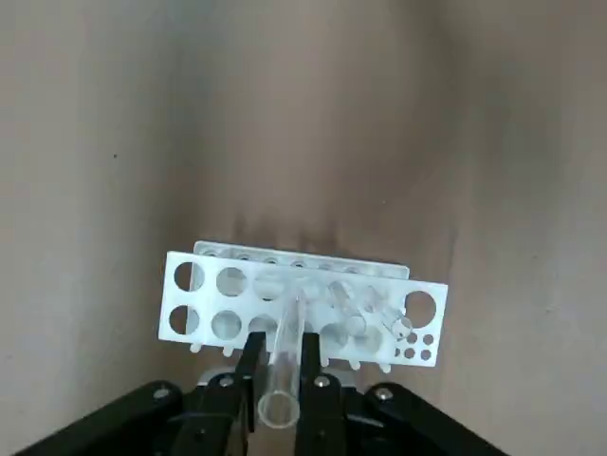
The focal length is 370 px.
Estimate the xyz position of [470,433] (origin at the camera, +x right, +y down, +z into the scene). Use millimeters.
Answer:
(39, 47, 86)

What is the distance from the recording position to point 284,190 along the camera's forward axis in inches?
14.78

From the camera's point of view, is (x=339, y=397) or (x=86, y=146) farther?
(x=86, y=146)

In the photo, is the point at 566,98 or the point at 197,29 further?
the point at 566,98

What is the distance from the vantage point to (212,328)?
0.932 feet

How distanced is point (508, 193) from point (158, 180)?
36.5 centimetres

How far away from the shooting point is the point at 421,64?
14.75 inches

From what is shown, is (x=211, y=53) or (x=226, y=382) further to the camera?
(x=211, y=53)

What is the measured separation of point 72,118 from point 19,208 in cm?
10.3

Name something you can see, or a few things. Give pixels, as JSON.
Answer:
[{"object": "clear test tube", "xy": [285, 354]}]

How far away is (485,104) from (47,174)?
449mm

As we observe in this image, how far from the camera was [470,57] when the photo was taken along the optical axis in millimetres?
377

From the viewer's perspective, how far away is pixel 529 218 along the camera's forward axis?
39.4cm

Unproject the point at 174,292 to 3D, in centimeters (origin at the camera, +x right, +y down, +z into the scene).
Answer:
(-9.9, 4.5, 28.0)

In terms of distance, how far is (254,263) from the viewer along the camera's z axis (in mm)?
281

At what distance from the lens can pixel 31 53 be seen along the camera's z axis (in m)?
0.35

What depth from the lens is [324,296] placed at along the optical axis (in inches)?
11.32

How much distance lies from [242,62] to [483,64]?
24.8 cm
